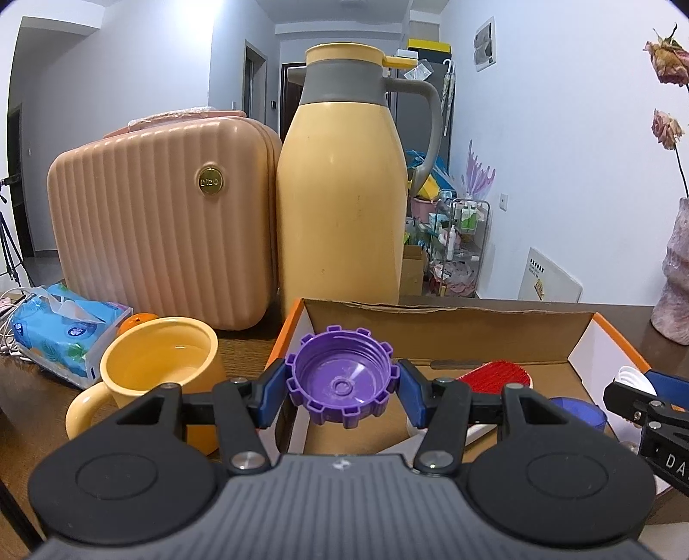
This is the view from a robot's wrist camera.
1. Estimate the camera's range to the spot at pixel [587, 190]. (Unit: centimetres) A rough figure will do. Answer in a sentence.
Looking through the camera, the spot at pixel [587, 190] is about 86 cm away.
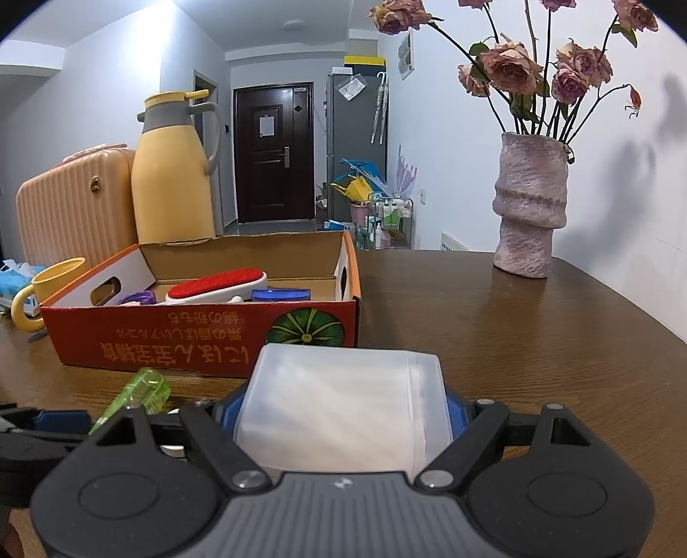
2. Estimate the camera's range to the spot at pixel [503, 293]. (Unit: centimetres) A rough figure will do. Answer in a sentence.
Looking through the camera, the spot at pixel [503, 293] is about 42 cm away.
